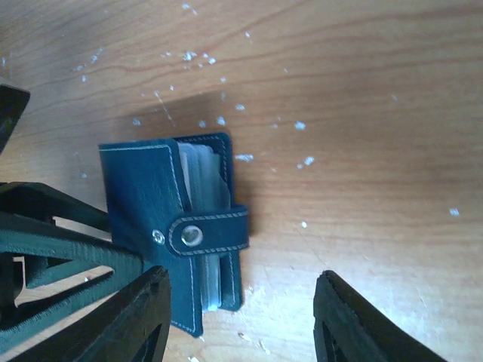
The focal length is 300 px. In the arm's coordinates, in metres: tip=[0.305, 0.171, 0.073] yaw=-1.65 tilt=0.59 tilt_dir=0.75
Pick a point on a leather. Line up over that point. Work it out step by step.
Leather: at (146, 195)
Spot straight below the gripper: (301, 232)
Gap right in the picture ≈ -0.071 m
Gap up in the picture ≈ 0.019 m
Picture right, in the arm's axes = (cos(yaw), sin(yaw)) = (cos(-1.65), sin(-1.65)) = (-0.079, -0.997)
Picture up, in the arm's axes = (-sin(yaw), cos(yaw)) = (0.997, -0.079)
Move = gap right · picture right + gap up · picture up = -0.071 · (-0.079, -0.997) + 0.019 · (0.997, -0.079) = (0.025, 0.069) m
Goal = tip + move = (0.305, 0.171) + (0.025, 0.069) = (0.330, 0.240) m
Length of the move = √(0.025² + 0.069²) = 0.073 m
Lined up already (within 0.02 m)? 0.073 ≥ 0.02, so no
